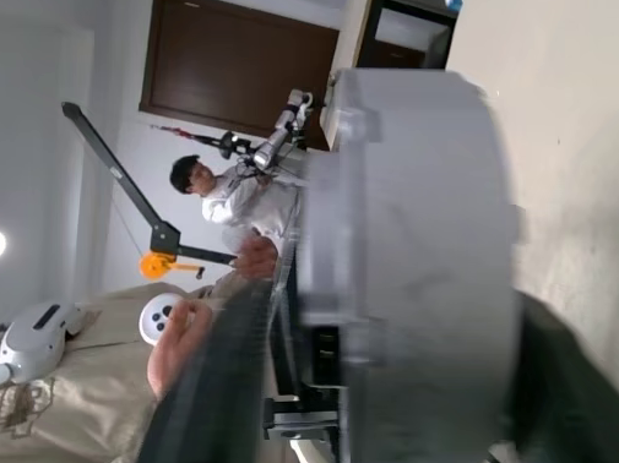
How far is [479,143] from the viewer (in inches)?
2.86

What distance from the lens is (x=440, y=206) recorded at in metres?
0.07

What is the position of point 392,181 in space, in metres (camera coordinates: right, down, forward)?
(0.012, -0.007, 0.070)

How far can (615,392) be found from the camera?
6.8cm

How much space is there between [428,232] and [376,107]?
0.075 ft

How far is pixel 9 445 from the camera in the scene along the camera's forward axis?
26.59 inches

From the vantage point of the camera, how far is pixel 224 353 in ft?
0.23

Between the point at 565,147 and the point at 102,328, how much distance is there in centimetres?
76.0

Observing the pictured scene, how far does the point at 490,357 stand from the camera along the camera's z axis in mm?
68

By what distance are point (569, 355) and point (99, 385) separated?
2.548ft

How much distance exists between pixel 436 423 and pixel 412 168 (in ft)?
0.13

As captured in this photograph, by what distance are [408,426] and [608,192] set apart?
23.3cm

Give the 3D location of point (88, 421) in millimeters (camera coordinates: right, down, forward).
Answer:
(-315, 273, 698)

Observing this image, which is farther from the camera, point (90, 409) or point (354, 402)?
point (90, 409)

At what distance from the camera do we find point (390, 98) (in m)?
0.08

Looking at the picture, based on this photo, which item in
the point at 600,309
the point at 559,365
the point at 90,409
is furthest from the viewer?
the point at 90,409

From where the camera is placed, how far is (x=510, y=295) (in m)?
0.07

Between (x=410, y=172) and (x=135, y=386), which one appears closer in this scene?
(x=410, y=172)

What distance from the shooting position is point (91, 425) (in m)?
0.69

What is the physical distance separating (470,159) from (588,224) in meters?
0.23

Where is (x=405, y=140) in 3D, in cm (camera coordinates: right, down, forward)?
(1.5, -1.4, 7.3)

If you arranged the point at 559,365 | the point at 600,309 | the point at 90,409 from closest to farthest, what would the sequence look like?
the point at 559,365 < the point at 600,309 < the point at 90,409
